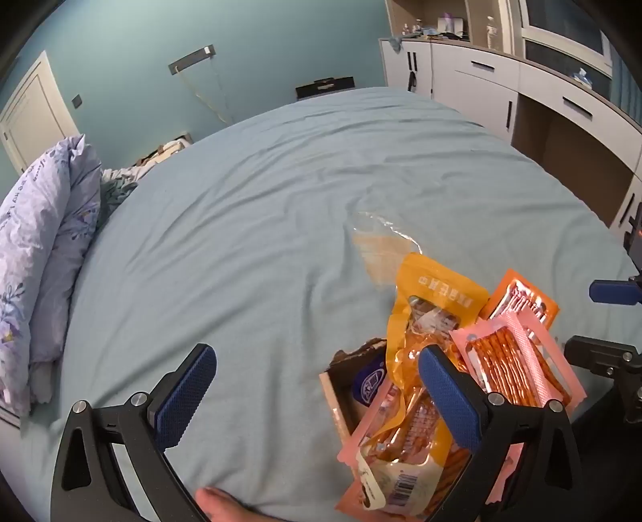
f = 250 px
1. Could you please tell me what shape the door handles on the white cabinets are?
Straight, thin bars
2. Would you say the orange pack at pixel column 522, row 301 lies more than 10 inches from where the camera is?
Nope
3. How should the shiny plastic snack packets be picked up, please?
Gently, by the edge, without squeezing
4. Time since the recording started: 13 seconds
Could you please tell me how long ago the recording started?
The recording started 13 seconds ago.
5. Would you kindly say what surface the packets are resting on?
A bed with a blue-grey sheet
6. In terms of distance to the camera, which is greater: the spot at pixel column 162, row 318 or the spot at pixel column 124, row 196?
spot at pixel column 124, row 196
